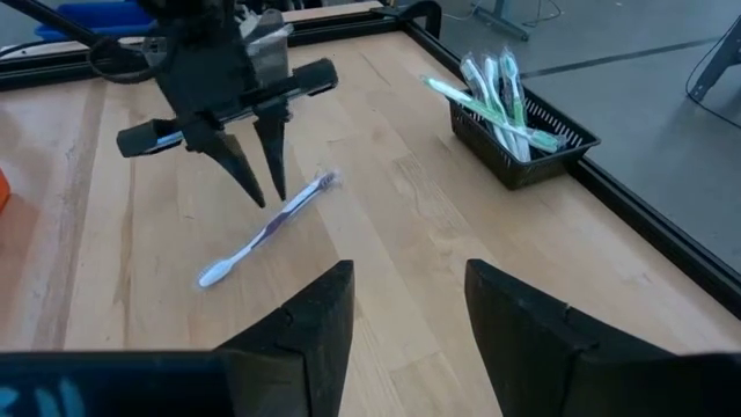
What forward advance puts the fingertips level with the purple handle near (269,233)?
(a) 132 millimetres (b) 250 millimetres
b
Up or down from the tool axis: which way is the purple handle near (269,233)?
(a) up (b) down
b
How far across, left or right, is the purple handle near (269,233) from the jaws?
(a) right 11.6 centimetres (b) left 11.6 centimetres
b
